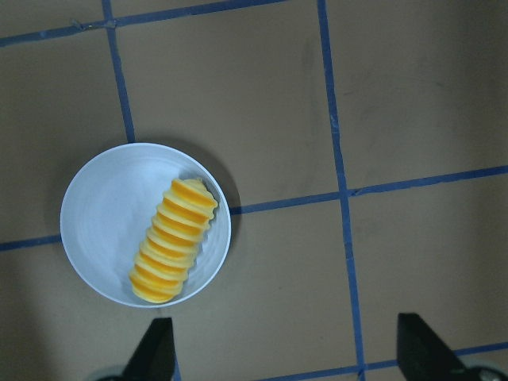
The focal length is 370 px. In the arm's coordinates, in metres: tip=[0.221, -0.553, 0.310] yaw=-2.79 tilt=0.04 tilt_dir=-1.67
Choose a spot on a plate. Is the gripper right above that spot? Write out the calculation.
Plate: pixel (112, 198)
Going straight down, the gripper lands at: (262, 216)
Gap right in the picture ≈ -0.186 m
Gap up in the picture ≈ 0.029 m
Picture right, in the arm's axes = (cos(yaw), sin(yaw)) = (cos(-2.79), sin(-2.79)) = (-0.939, -0.344)
Picture up, in the arm's axes = (-sin(yaw), cos(yaw)) = (0.344, -0.939)
Move = gap right × picture right + gap up × picture up = -0.186 × (-0.939, -0.344) + 0.029 × (0.344, -0.939) = (0.185, 0.037) m
Goal = tip + move = (0.221, -0.553) + (0.185, 0.037) = (0.406, -0.516) m
Length of the move = √(0.185² + 0.037²) = 0.189 m
Lined up (within 0.02 m)? 0.189 ≥ 0.02, so no
